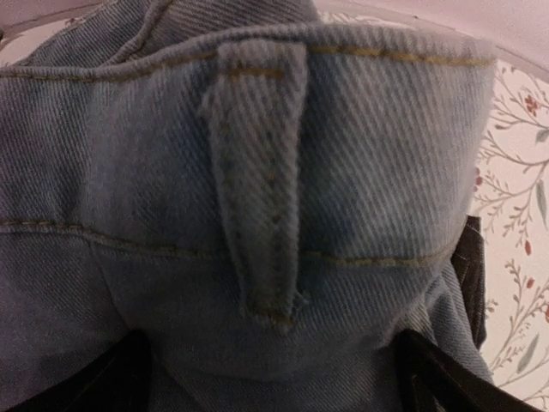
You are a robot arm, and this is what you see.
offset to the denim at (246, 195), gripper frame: Left 0.6 centimeters, then up 6.2 centimeters, then back 0.6 centimeters
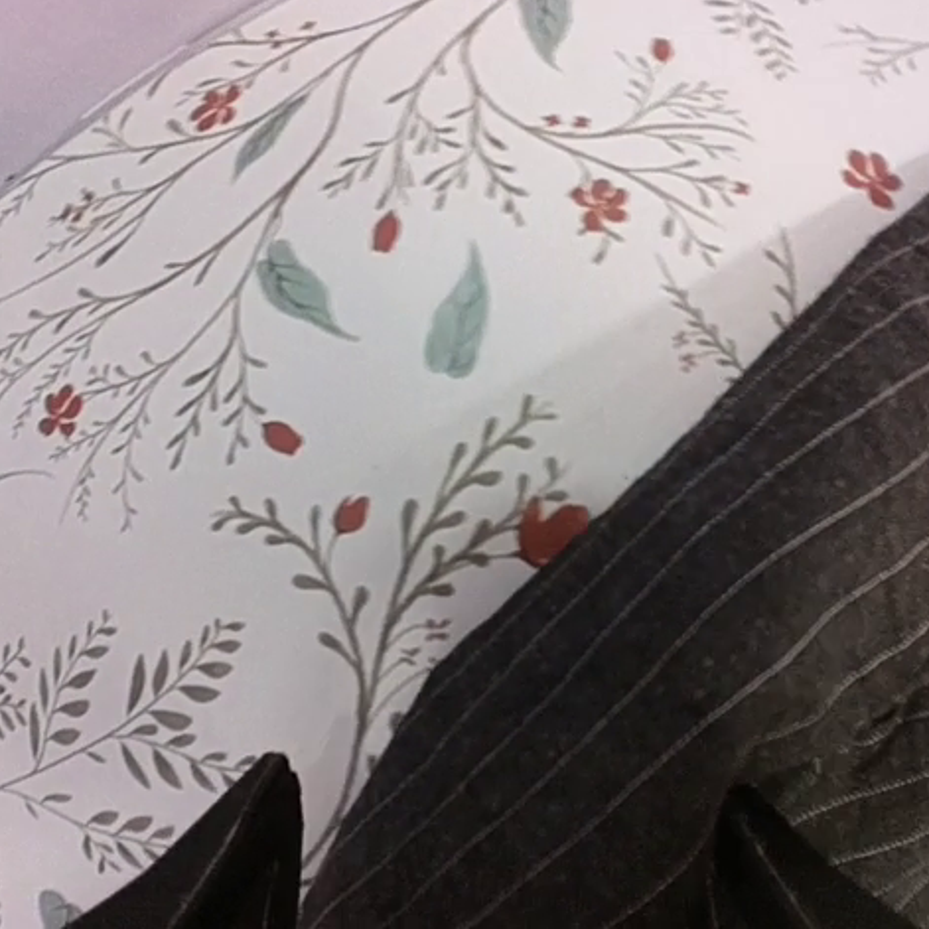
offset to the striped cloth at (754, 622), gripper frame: Right 4.1 centimeters, then up 2.0 centimeters, then forward 1.4 centimeters
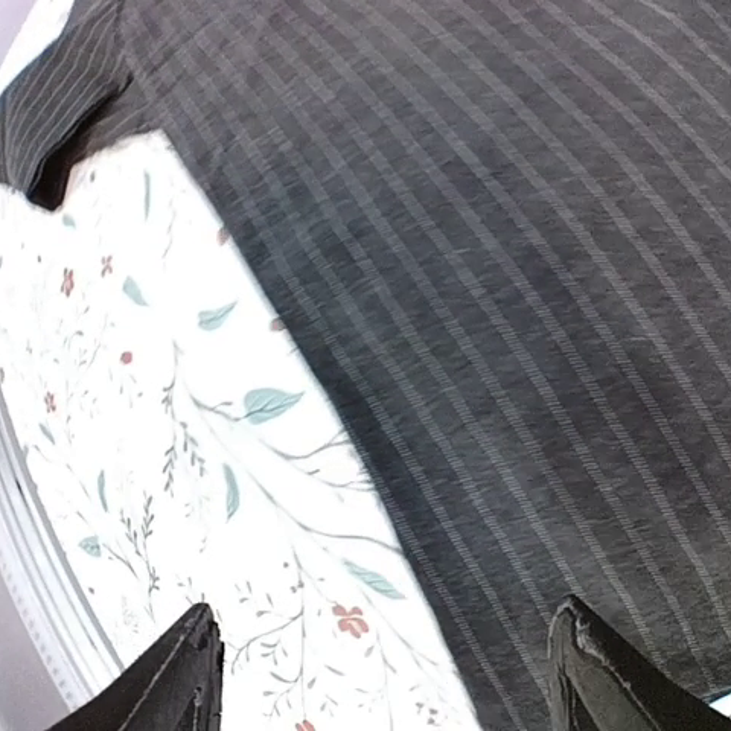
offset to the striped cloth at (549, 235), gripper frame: Right 4.9 centimeters, then up 6.0 centimeters, then forward 8.4 centimeters
